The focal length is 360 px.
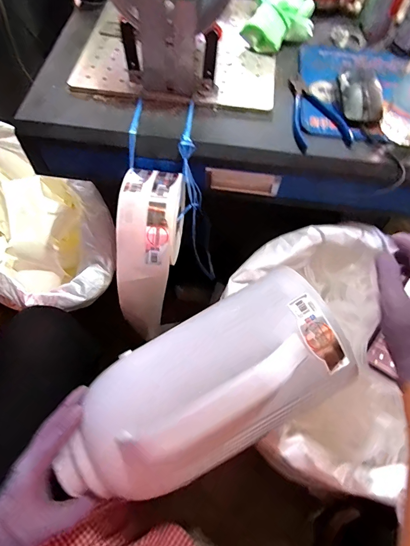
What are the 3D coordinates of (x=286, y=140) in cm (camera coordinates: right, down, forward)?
(11.3, -18.3, 48.5)

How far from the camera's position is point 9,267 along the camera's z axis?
0.72 m

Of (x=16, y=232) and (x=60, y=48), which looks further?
(x=16, y=232)

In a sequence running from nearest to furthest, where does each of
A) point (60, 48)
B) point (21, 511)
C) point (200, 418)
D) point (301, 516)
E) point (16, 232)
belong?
point (200, 418)
point (21, 511)
point (60, 48)
point (16, 232)
point (301, 516)

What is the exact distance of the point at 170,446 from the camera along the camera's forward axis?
317 mm

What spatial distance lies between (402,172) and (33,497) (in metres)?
0.57

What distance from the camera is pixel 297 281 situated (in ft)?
1.37

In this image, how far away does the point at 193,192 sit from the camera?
0.51m

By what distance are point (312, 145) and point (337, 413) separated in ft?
1.27

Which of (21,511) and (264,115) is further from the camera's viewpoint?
(264,115)

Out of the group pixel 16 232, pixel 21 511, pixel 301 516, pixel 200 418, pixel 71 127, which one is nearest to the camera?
pixel 200 418

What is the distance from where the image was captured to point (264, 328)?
40.7 cm

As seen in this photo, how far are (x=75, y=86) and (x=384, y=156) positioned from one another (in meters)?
0.44

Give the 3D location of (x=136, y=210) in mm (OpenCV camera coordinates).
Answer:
(-86, -79, 447)

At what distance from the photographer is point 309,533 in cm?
74.6

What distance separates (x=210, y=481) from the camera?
33.44 inches

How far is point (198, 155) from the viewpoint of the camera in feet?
1.57

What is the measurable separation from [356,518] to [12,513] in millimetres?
633

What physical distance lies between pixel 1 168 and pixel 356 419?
2.632 ft

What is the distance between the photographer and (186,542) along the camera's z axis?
1.776 feet

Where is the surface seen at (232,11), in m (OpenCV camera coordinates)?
(0.048, -0.448, 0.598)

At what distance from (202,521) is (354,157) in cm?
82.1

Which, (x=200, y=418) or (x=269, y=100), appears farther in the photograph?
(x=269, y=100)
